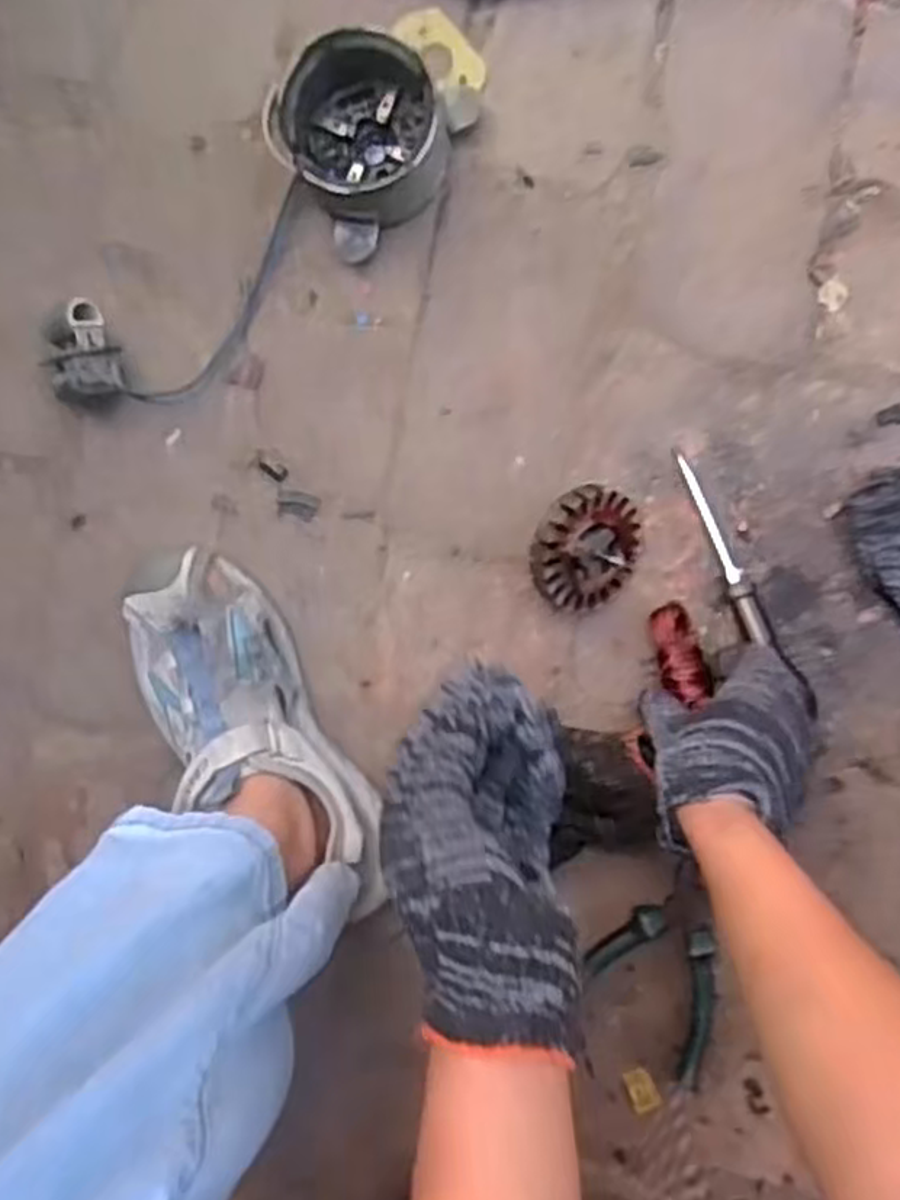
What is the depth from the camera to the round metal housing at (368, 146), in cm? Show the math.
Opposite edges: (309, 42), (419, 214)
Physical span across the view ~ 13.2 cm
Apparent span = sqrt((419 - 309)**2 + (214 - 42)**2) = 204 px
Focal length ~ 990 px
Distance = focal length * physical span / apparent span = 990 * 13.2 / 204 = 64.1 cm
